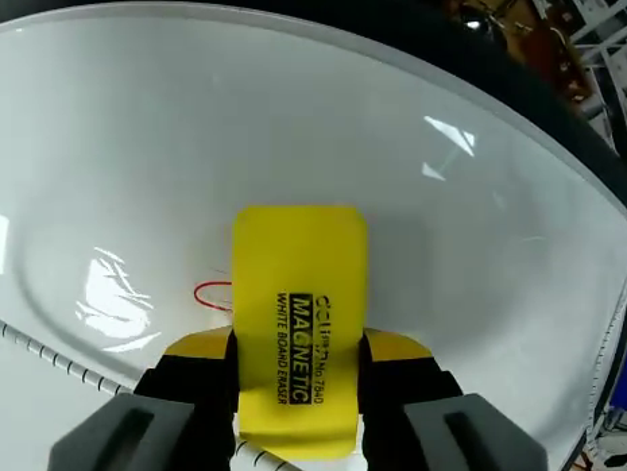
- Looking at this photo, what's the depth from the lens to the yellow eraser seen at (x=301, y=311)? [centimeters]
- 9.4 cm
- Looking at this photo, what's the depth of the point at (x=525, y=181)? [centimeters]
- 15.9 cm
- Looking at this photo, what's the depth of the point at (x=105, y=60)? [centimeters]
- 11.5 cm
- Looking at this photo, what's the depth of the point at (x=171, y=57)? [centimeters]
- 12.3 cm
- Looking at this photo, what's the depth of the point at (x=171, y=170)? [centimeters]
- 12.2 cm
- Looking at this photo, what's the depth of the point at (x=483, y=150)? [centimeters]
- 15.3 cm
